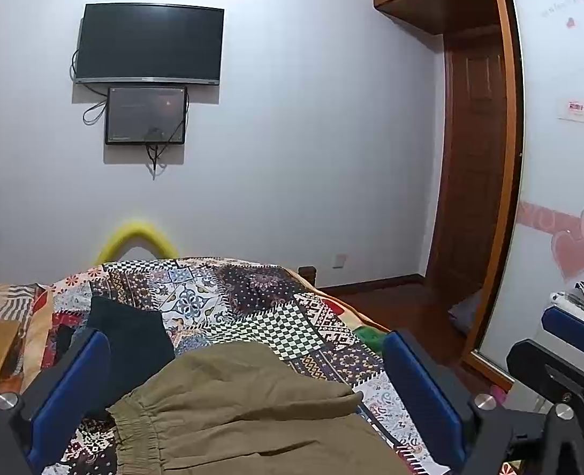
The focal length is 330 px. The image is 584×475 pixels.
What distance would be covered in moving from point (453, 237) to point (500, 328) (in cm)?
107.3

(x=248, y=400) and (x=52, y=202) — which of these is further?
(x=52, y=202)

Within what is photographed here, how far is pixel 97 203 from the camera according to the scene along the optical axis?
1.438m

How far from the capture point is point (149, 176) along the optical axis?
1.527 meters

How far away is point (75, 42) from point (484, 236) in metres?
2.712

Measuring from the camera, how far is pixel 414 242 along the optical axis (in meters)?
2.522

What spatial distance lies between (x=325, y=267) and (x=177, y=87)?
56.11 inches

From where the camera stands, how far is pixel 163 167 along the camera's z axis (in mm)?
1547

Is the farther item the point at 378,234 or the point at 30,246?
the point at 378,234

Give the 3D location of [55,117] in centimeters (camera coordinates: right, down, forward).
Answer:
(-113.6, -60.3, 122.8)

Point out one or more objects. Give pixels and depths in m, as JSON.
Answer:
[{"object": "quilted bed", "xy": [244, 289], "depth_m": 0.920}, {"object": "olive pants", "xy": [244, 450], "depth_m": 0.321}]

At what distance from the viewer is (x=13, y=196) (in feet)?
3.957

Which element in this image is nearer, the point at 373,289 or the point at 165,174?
the point at 165,174

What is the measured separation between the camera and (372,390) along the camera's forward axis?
1.795 ft

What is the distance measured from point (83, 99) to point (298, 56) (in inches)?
47.45

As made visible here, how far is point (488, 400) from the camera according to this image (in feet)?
0.226

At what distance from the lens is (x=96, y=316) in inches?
24.09

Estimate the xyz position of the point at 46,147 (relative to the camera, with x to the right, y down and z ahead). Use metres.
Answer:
(-1.191, -0.455, 1.241)
